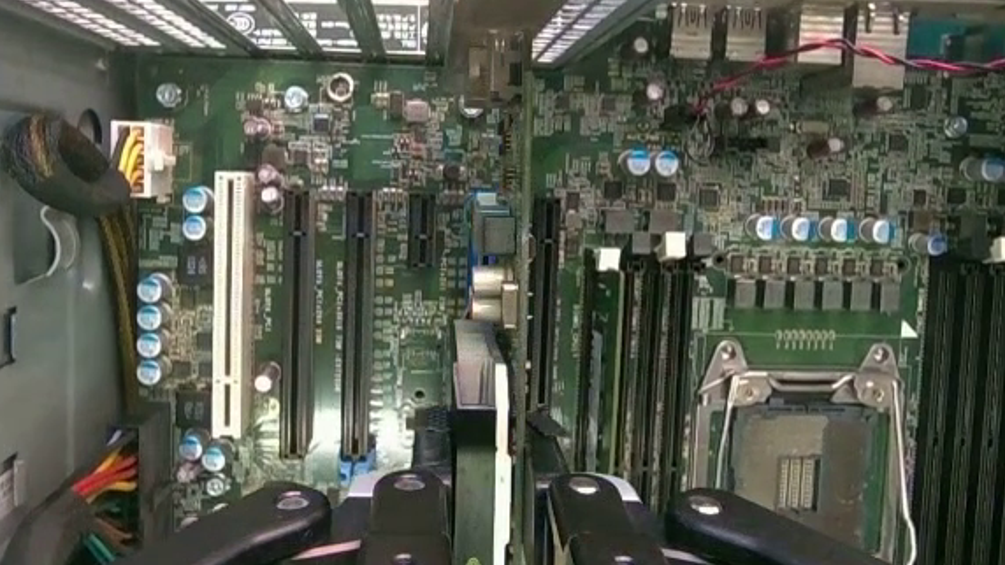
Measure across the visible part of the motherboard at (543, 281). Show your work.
True size ≈ 27.7 cm
Opposite edges: (139, 259), (932, 303)
Size in the image = √((932 − 139)² + (303 − 259)²) = 794 px
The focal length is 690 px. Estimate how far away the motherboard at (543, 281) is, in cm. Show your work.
Distance from the camera = focal length × true size ÷ size in the image = 690 × 27.7 ÷ 794 = 24.1 cm
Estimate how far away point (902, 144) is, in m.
0.239
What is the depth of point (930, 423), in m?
0.243
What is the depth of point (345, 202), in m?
0.232
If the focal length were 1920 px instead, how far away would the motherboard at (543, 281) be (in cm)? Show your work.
Distance from the camera = focal length × true size ÷ size in the image = 1920 × 27.7 ÷ 794 = 67.0 cm
